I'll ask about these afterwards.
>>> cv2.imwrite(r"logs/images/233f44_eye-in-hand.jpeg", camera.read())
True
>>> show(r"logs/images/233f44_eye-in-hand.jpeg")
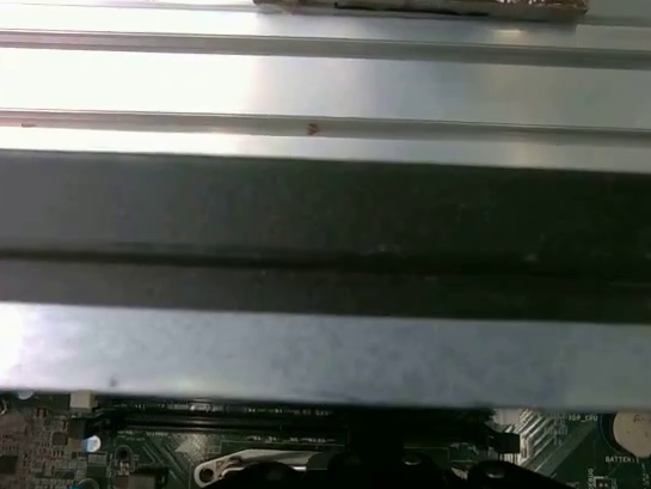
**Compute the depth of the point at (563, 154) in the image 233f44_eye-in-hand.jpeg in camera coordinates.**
21.7 centimeters

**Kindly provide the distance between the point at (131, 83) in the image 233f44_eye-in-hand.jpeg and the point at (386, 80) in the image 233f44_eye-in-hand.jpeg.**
12.0 centimeters

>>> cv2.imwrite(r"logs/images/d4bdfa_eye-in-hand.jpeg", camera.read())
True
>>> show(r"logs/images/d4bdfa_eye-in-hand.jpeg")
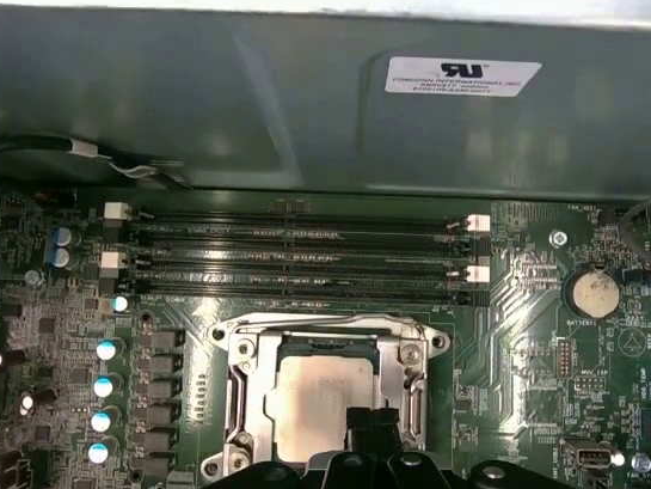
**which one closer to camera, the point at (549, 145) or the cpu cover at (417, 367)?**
The point at (549, 145)

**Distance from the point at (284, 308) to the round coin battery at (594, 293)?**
13.2 centimeters

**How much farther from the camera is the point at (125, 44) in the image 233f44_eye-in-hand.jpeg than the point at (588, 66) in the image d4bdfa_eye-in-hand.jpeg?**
13.9 centimeters

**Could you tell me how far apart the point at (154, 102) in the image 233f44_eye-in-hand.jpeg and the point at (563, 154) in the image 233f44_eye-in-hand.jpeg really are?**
19.3 centimeters

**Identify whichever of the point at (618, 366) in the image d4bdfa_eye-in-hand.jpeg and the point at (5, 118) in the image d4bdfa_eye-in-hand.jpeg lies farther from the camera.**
The point at (618, 366) in the image d4bdfa_eye-in-hand.jpeg

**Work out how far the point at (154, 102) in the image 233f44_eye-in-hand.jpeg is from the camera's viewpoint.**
22.4 centimeters

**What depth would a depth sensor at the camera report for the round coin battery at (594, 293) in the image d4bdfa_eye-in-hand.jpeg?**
19.5 centimeters

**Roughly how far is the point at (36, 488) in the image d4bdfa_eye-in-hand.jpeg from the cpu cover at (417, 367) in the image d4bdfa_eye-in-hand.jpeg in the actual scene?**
16.5 centimeters

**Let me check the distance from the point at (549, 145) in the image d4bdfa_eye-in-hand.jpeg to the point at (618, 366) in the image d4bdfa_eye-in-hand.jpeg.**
11.7 centimeters

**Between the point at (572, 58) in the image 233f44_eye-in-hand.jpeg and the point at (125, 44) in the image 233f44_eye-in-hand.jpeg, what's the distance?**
21.5 centimeters

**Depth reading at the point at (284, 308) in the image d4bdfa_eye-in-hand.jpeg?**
20.4 centimeters

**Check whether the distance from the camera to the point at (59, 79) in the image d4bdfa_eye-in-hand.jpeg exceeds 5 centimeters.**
Yes

